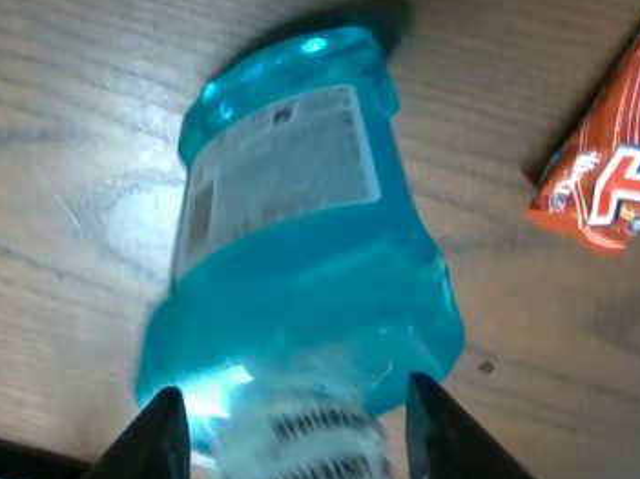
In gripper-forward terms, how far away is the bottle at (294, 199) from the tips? About 6.2cm, forward only.
